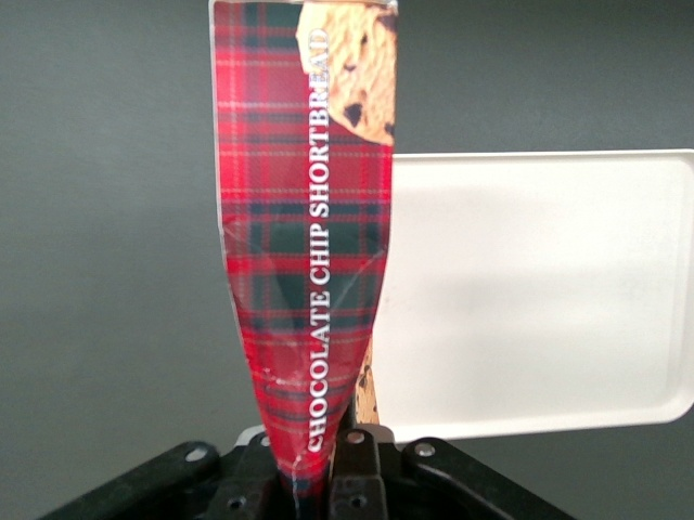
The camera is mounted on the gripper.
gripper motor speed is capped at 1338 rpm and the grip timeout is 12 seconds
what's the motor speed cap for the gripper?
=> 1338 rpm
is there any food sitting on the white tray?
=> no, the part of the white tray in view is empty.
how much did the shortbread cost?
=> i can't tell the price from this photo.
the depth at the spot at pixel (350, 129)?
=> approximately 0.098m
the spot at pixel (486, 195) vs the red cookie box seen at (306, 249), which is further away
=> the spot at pixel (486, 195)
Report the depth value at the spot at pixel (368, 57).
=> approximately 0.096m
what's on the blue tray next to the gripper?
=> the tray is white, and it looks empty.
